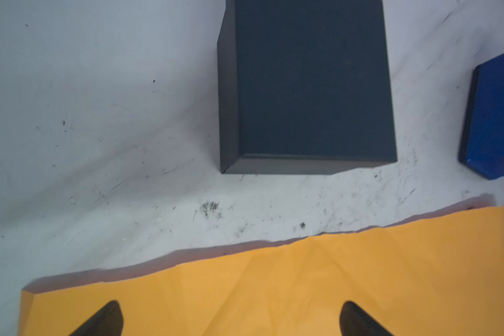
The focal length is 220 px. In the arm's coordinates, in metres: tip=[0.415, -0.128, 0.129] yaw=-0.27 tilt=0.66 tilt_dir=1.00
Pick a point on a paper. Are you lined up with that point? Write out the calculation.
Paper: at (233, 320)
Where the gripper would land if it went straight down: (206, 273)
Offset right in the picture ≈ 0.028 m
Offset up in the picture ≈ -0.043 m
Picture right, in the arm's axes = (cos(yaw), sin(yaw)) = (cos(-0.27), sin(-0.27)) = (0.964, -0.267)
Picture up, in the arm's axes = (-sin(yaw), cos(yaw)) = (0.267, 0.964)
Move = offset right * picture right + offset up * picture up = 0.028 * (0.964, -0.267) + (-0.043) * (0.267, 0.964) = (0.016, -0.049) m
Goal = tip + move = (0.415, -0.128) + (0.016, -0.049) = (0.431, -0.177) m
Length of the move = sqrt(0.016^2 + (-0.049)^2) = 0.052 m
Lined up (within 0.02 m)? 0.052 >= 0.02, so no
